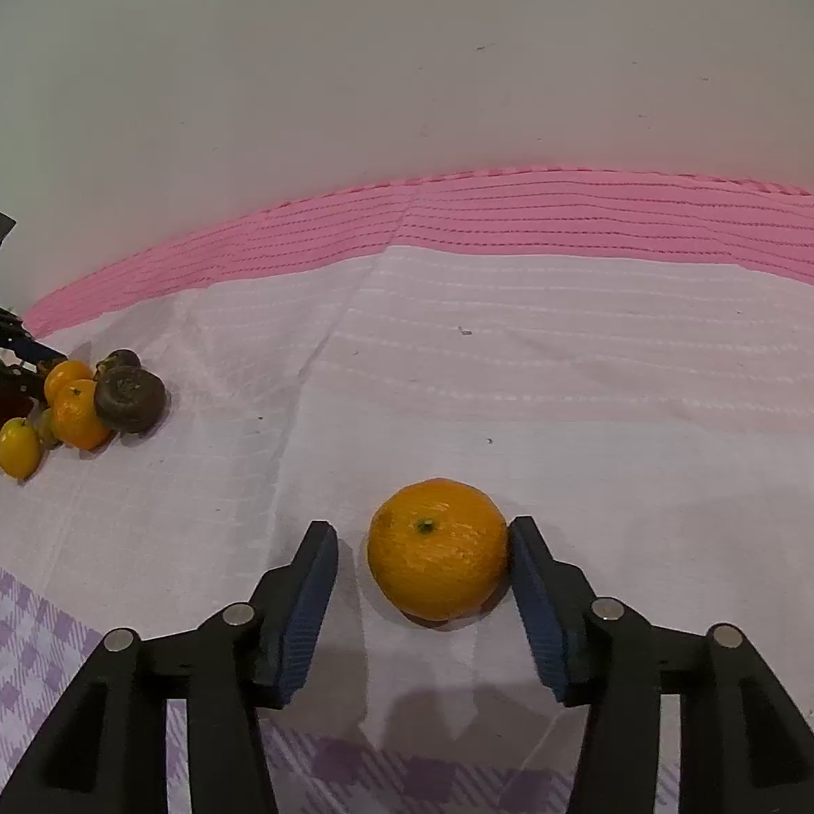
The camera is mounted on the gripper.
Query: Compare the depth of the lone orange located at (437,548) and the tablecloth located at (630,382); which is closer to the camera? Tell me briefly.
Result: the lone orange
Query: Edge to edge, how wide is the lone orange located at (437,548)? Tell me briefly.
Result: Around 3.7 cm, I'd say.
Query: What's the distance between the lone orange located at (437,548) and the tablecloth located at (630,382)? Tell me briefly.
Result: The distance is about 11.1 cm.
